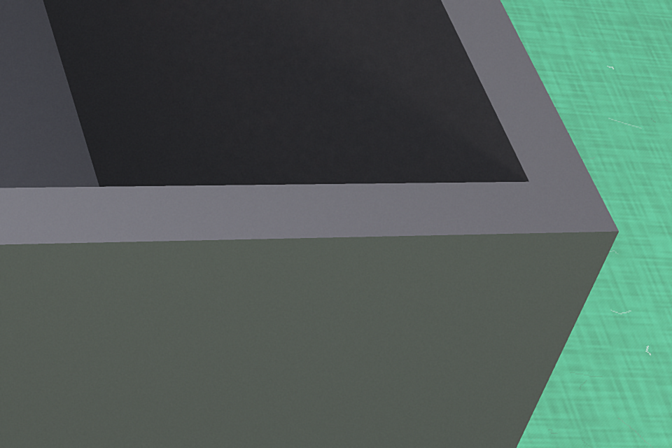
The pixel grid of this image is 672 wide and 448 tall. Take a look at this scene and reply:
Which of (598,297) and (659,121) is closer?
(598,297)

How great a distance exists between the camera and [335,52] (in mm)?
419

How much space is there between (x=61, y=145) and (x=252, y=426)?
23.8cm

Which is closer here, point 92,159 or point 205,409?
point 205,409

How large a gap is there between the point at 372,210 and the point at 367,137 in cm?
7.5

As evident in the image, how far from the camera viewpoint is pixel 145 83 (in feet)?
1.743

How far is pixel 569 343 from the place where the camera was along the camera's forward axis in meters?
0.577

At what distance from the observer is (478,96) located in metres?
0.363

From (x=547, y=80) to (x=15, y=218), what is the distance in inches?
14.33

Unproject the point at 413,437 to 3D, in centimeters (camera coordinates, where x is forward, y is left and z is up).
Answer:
(36.7, -1.3, -3.5)

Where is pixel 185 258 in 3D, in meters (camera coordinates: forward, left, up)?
(0.319, 0.022, -0.005)

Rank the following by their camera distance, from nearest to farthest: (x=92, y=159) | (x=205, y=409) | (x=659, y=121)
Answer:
1. (x=205, y=409)
2. (x=92, y=159)
3. (x=659, y=121)

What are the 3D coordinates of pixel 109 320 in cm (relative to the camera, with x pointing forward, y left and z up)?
(32.4, 3.3, -1.4)

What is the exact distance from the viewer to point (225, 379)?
34.2cm

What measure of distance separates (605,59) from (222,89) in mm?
221

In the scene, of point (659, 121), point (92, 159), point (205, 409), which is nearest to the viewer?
point (205, 409)

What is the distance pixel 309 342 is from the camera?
0.341 meters

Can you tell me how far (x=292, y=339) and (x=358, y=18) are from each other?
0.293 feet

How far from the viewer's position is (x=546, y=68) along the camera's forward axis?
2.167 feet

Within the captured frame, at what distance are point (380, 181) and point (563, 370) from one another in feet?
0.594

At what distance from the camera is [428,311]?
0.344 m

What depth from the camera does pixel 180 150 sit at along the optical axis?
0.507 m
